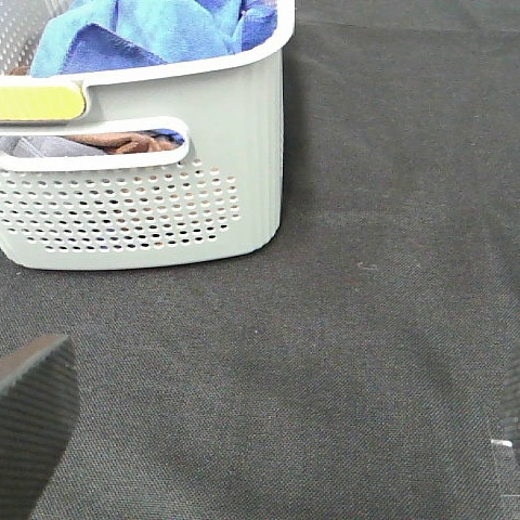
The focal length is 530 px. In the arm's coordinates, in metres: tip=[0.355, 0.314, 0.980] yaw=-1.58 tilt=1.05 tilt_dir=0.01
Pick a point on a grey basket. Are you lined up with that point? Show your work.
Grey basket: at (137, 184)
Spot straight below the gripper: below the picture
Error right in the picture ≈ -0.109 m
Error up in the picture ≈ 0.207 m
Picture right, in the arm's axes = (cos(yaw), sin(yaw)) = (cos(-1.58), sin(-1.58)) = (-0.009, -1.000)
Picture up, in the arm's axes = (-sin(yaw), cos(yaw)) = (1.000, -0.009)
Move = error right * picture right + error up * picture up = -0.109 * (-0.009, -1.000) + 0.207 * (1.000, -0.009) = (0.208, 0.107) m
Target = tip + move = (0.355, 0.314) + (0.208, 0.107) = (0.563, 0.421) m
Distance to move = sqrt(0.208^2 + 0.107^2) = 0.234 m
Lined up (within 0.02 m)? 0.234 >= 0.02, so no
